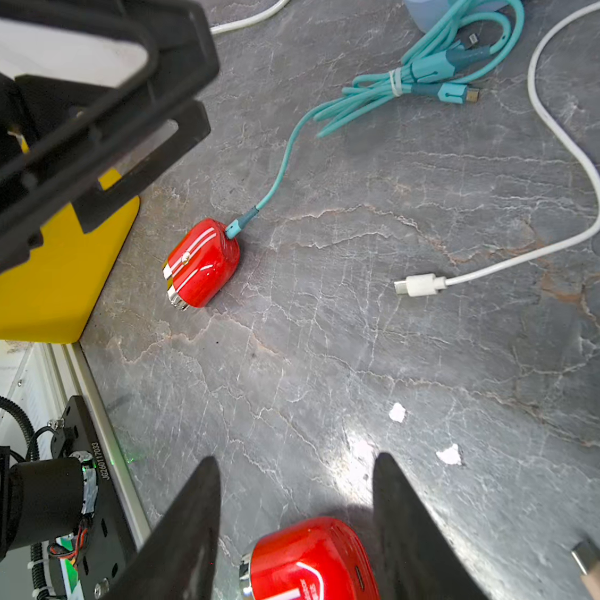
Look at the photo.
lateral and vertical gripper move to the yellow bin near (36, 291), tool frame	28.7 cm to the left / 10.7 cm down
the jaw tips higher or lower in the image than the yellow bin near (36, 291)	lower
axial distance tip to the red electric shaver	18.7 cm
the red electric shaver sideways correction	6.8 cm to the left
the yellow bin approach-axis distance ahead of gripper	28.7 cm
